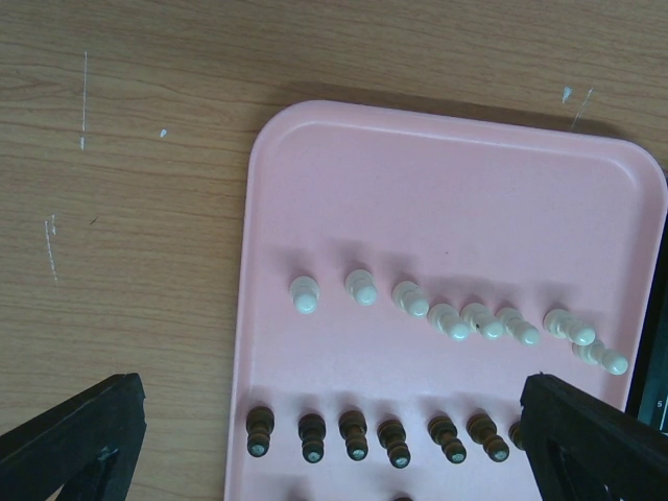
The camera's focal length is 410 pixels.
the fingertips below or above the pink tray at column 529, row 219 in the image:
Below
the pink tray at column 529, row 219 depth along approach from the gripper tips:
139 mm
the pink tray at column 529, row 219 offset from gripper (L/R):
Right 108 mm
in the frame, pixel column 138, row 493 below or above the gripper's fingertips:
Below
